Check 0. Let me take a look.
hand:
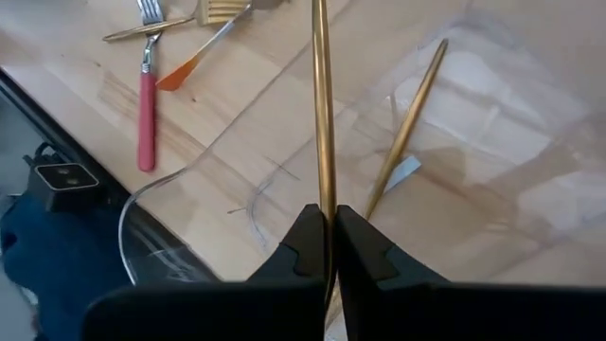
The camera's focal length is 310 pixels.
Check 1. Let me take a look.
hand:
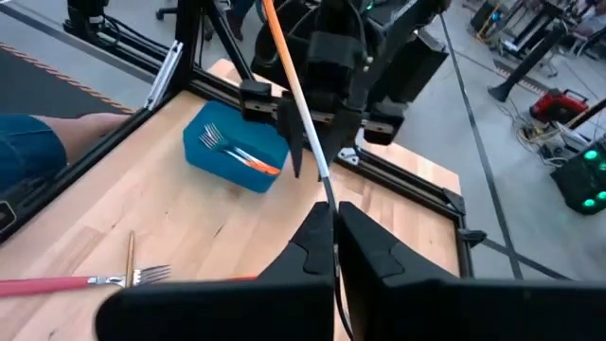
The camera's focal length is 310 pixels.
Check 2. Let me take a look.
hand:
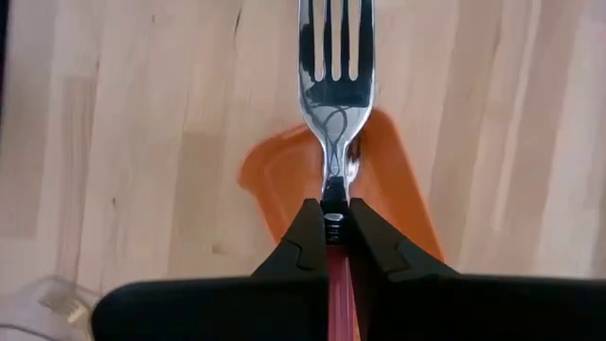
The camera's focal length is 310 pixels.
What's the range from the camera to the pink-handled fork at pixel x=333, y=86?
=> That's 109 mm.
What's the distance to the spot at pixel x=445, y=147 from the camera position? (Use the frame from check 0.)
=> About 205 mm.
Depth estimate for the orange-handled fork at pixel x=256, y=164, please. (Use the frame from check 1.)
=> I'd estimate 558 mm.
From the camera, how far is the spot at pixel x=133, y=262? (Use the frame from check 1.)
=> It's 434 mm away.
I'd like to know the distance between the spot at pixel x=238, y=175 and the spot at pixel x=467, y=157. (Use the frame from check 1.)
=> That's roughly 2690 mm.
